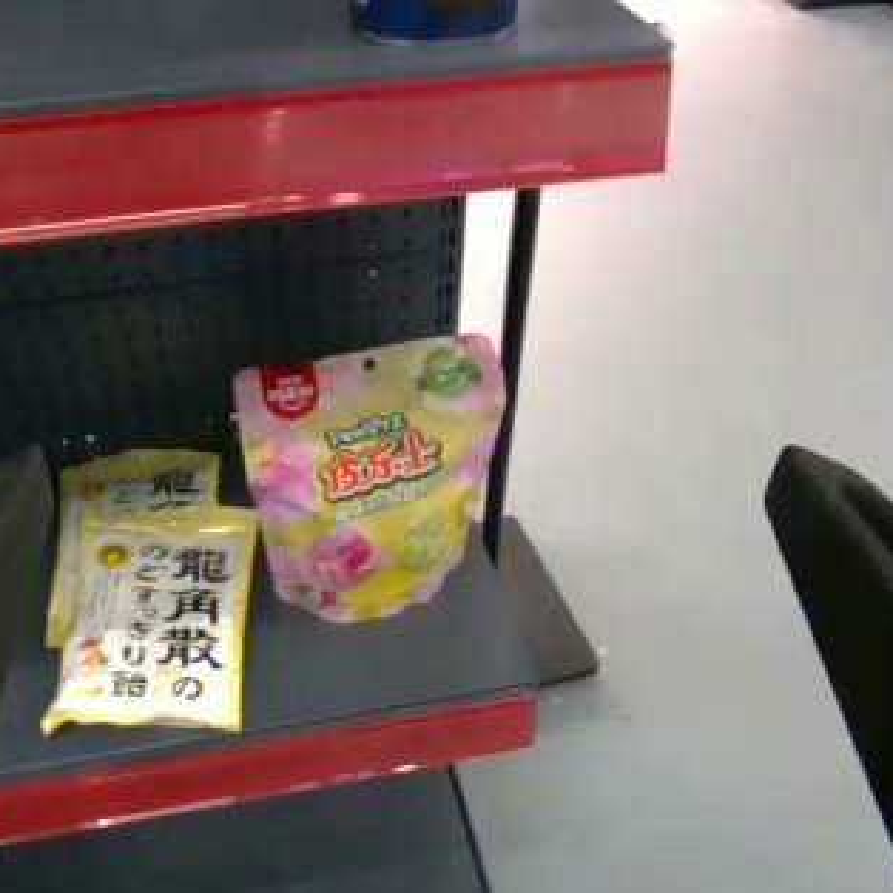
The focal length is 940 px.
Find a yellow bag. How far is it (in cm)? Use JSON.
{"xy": [154, 649], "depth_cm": 65.2}
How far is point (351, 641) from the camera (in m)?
0.69
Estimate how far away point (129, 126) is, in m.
0.32
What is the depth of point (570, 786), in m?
1.19
